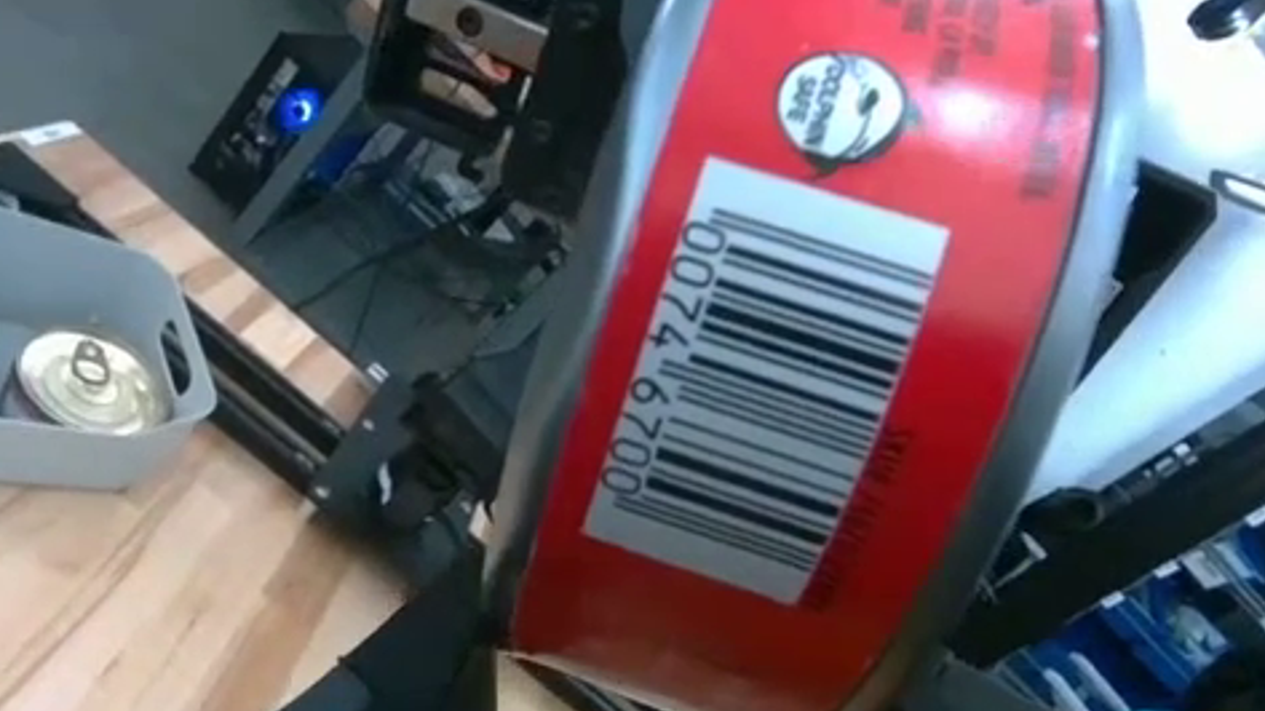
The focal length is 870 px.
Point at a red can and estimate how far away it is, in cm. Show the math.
Position in the image: (838, 271)
Opposite edges: (580, 246), (1064, 400)
Span in the image = sqrt((1064 - 580)^2 + (400 - 246)^2) = 508 px
True span ≈ 3.5 cm
Distance = focal length * true span / span in the image = 870 * 3.5 / 508 = 6.0 cm
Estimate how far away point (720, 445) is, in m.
0.06
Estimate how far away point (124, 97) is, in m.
2.51
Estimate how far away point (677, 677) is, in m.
0.07
